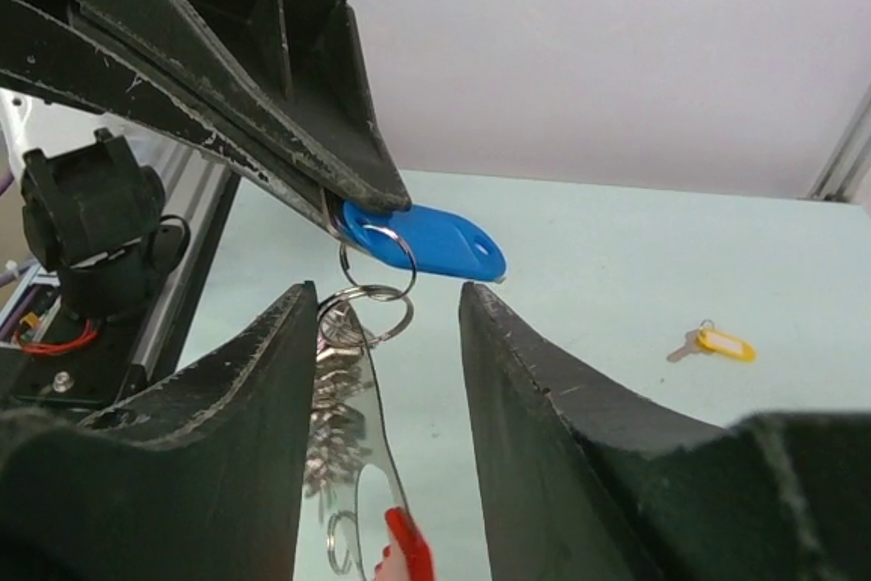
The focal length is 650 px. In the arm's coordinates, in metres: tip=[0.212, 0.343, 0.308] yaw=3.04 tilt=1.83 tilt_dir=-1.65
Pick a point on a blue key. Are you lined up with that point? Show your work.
Blue key: pixel (455, 249)
Spot straight below the gripper: (389, 295)
Gap right in the picture ≈ 0.015 m
Gap up in the picture ≈ 0.006 m
Picture right, in the arm's axes = (cos(yaw), sin(yaw)) = (cos(3.04), sin(3.04)) = (-0.995, 0.101)
Picture up, in the arm's axes = (-sin(yaw), cos(yaw)) = (-0.101, -0.995)
Move = gap right * picture right + gap up * picture up = 0.015 * (-0.995, 0.101) + 0.006 * (-0.101, -0.995) = (-0.016, -0.004) m
Target = tip + move = (0.212, 0.343) + (-0.016, -0.004) = (0.196, 0.339) m
Length of the move = sqrt((-0.016)^2 + (-0.004)^2) = 0.016 m
Lined up (within 0.02 m)? 0.016 < 0.02, so yes
